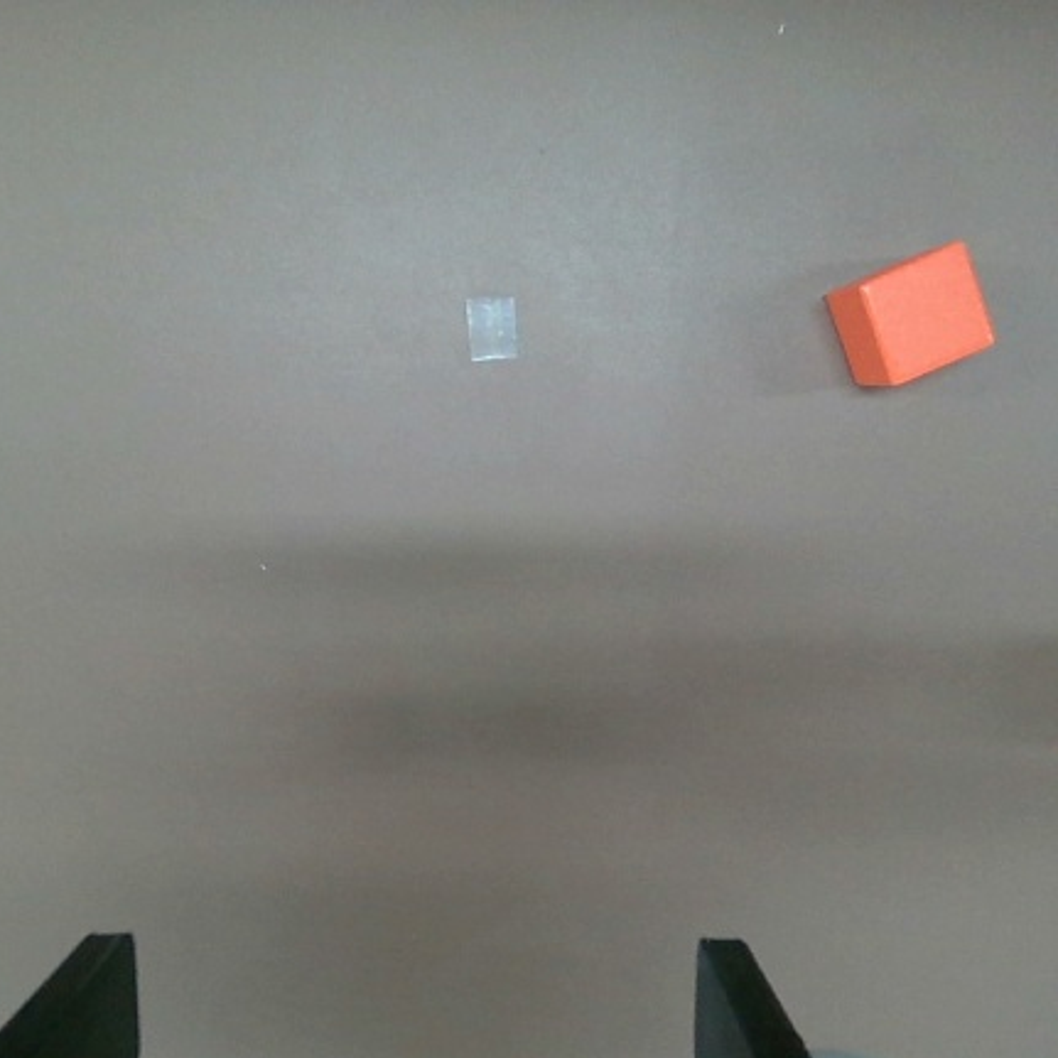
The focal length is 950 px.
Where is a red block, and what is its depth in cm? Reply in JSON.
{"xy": [916, 317], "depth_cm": 44.0}
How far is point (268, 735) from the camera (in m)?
0.53
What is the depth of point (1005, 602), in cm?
50.2
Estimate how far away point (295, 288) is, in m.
0.47
